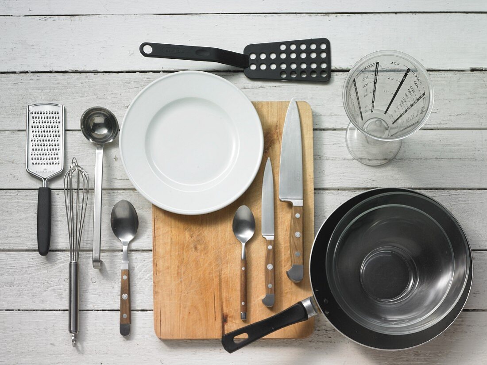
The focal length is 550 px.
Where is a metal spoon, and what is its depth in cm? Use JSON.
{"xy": [100, 136], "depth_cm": 91.5}
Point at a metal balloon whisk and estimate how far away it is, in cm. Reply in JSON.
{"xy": [74, 232], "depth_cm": 91.3}
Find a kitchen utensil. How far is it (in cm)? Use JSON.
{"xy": [333, 305], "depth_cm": 81.9}
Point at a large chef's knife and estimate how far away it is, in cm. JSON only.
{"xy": [293, 187], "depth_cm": 89.2}
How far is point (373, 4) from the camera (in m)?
0.944
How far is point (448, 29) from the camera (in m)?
0.942
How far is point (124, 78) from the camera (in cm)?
93.7
